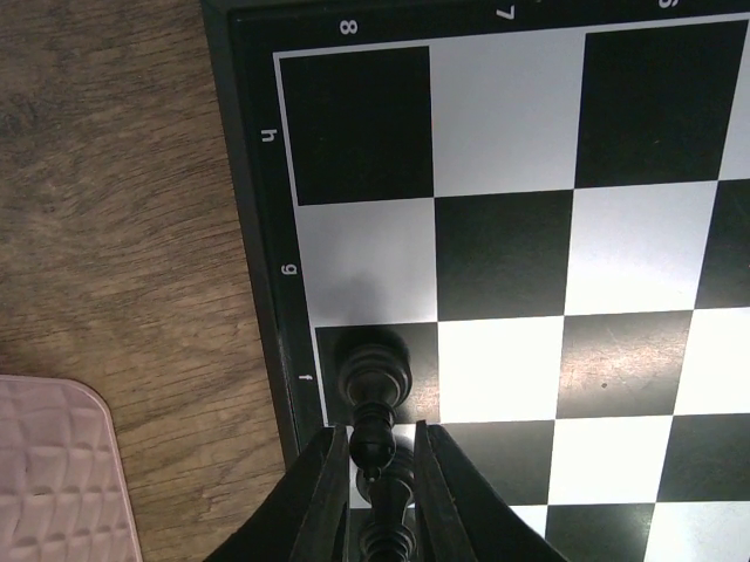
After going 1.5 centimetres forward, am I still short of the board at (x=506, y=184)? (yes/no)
Yes
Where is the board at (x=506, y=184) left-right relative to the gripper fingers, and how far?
28 millimetres to the right
